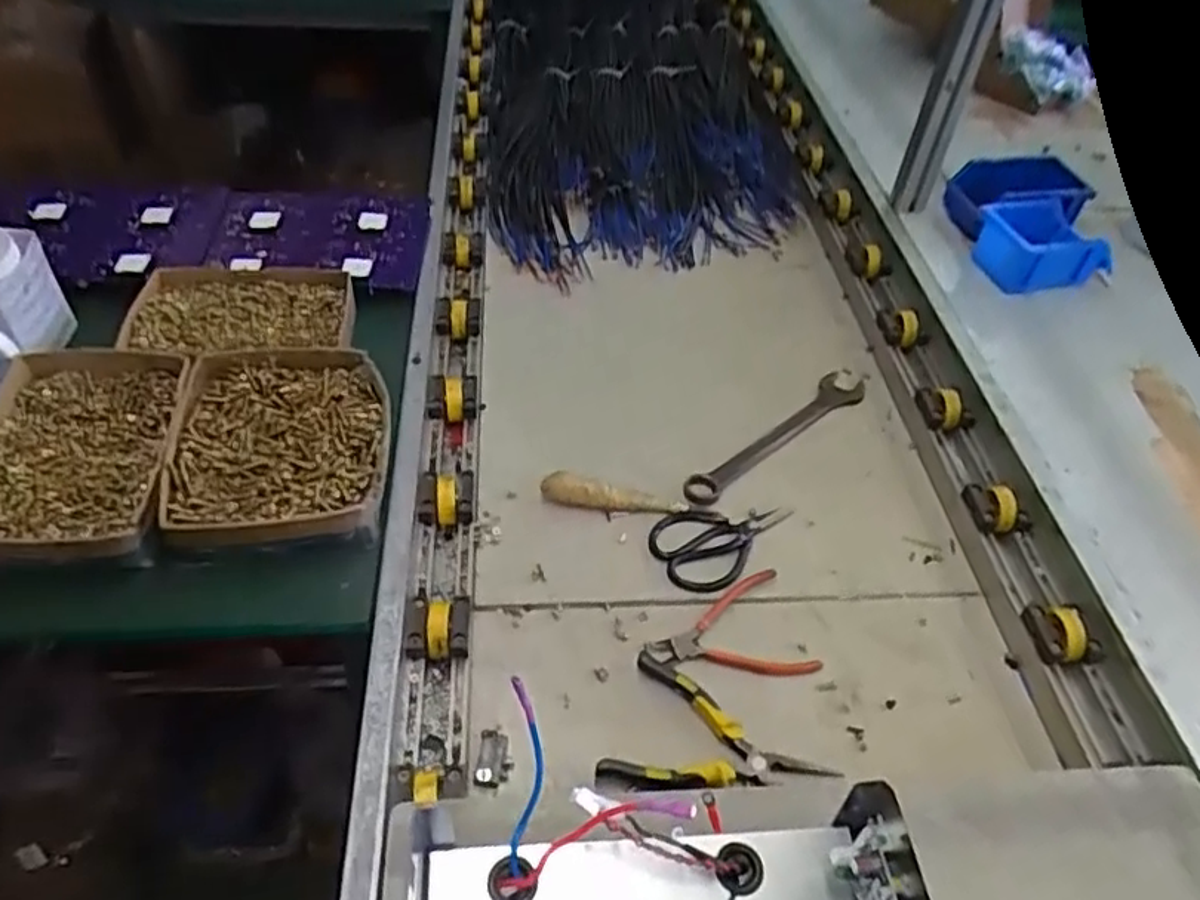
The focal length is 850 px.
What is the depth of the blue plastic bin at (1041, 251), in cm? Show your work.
Edges: (971, 251), (1111, 251)
Physical size across the line of sight ≈ 18.2 cm
Apparent size = 1111 − 971 = 140 px
Distance = focal length × physical size / apparent size = 850 × 18.2 / 140 = 110.5 cm
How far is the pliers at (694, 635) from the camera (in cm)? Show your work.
Edges: (657, 660), (821, 661)
Physical size across the line of sight ≈ 14.9 cm
Apparent size = √((821 − 657)² + (661 − 660)²) = 164 px
Distance = focal length × physical size / apparent size = 850 × 14.9 / 164 = 77.2 cm
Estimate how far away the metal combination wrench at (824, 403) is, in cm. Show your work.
Edges: (685, 499), (860, 377)
Physical size across the line of sight ≈ 24.4 cm
Apparent size = √((860 − 685)² + (499 − 377)²) = 213 px
Distance = focal length × physical size / apparent size = 850 × 24.4 / 213 = 97.4 cm
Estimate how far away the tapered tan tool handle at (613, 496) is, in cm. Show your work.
Edges: (545, 476), (679, 511)
Physical size across the line of sight ≈ 14.3 cm
Apparent size = √((679 − 545)² + (511 − 476)²) = 138 px
Distance = focal length × physical size / apparent size = 850 × 14.3 / 138 = 88.1 cm
